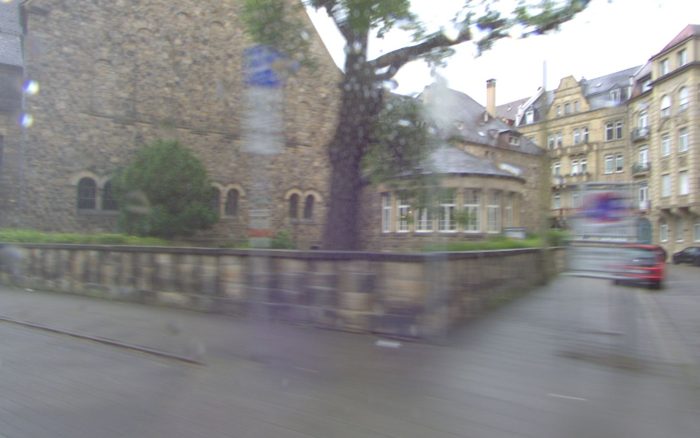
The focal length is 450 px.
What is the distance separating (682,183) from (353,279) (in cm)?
4515

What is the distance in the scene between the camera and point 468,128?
38629 mm

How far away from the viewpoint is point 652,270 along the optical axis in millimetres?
15968

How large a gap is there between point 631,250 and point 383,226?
24392 millimetres

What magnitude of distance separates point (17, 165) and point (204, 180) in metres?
8.73

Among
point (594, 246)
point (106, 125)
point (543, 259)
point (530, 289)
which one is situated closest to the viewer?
point (594, 246)

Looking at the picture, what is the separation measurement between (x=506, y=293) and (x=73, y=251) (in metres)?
10.0

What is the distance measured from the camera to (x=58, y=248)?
10.6 metres

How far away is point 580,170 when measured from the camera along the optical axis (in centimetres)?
5298

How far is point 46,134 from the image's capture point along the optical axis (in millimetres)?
19477

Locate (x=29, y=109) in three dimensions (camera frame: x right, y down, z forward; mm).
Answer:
(-13703, -4502, 19155)

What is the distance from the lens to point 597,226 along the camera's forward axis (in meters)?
5.54

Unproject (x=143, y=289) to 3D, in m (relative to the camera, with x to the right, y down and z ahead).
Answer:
(-4.09, 1.33, 8.82)

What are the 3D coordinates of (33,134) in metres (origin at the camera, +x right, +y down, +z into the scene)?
(-13.56, -3.50, 19.21)

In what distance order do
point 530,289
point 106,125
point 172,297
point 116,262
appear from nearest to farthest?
point 172,297, point 116,262, point 530,289, point 106,125

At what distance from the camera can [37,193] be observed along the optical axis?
19269 mm

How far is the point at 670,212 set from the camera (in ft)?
139

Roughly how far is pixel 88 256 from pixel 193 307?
365 cm

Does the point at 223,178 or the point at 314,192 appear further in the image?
the point at 314,192

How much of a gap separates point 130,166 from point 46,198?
3.80m

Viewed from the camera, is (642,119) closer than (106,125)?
No

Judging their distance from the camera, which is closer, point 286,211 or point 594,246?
point 594,246

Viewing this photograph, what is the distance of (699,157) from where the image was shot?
126 ft
